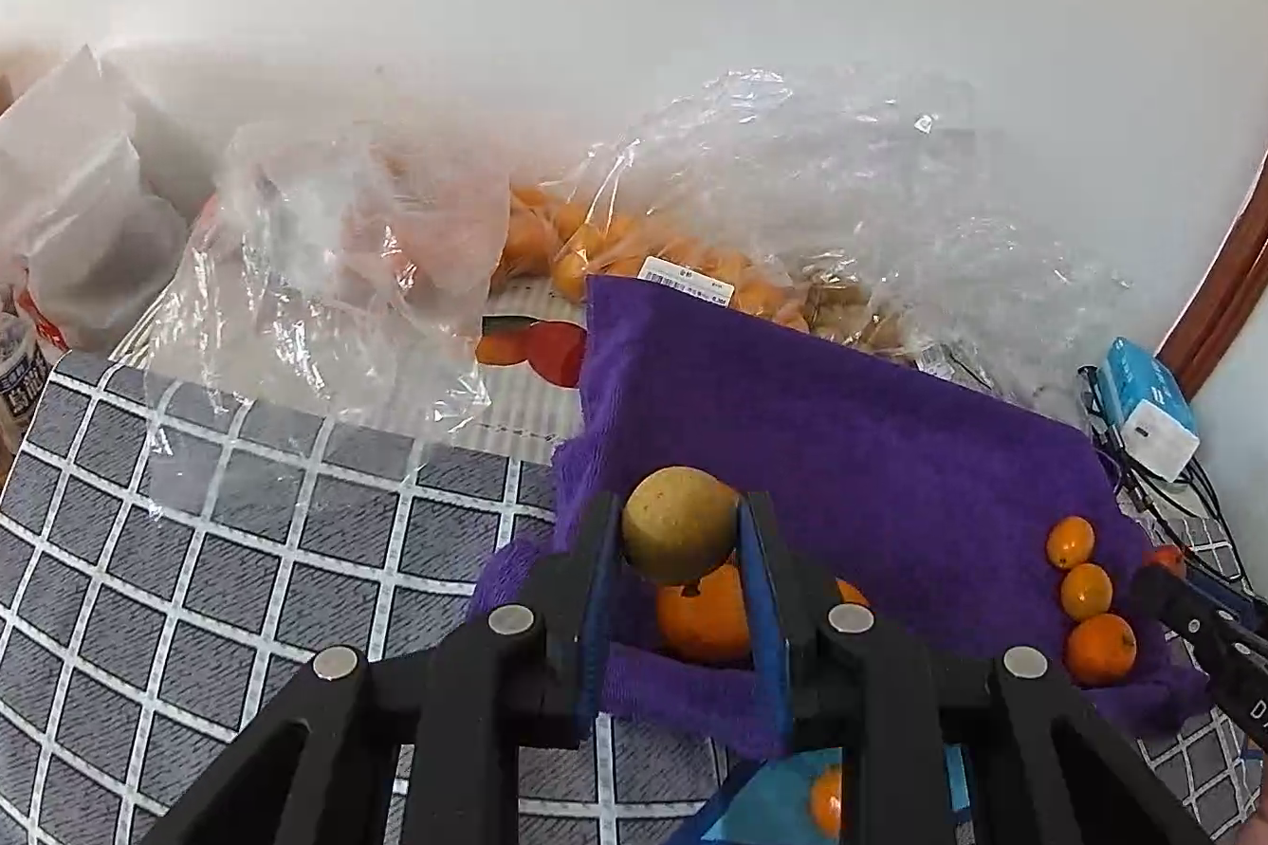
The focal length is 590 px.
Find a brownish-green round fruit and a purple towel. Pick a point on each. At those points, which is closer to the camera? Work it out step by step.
Brownish-green round fruit: at (678, 516), depth ≈ 10.7 cm
Purple towel: at (926, 490), depth ≈ 30.6 cm
Compare the depths: 10.7 < 30.6
Answer: brownish-green round fruit
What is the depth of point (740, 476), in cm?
27.7
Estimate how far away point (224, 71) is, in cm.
31.6
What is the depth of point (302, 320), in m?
0.228
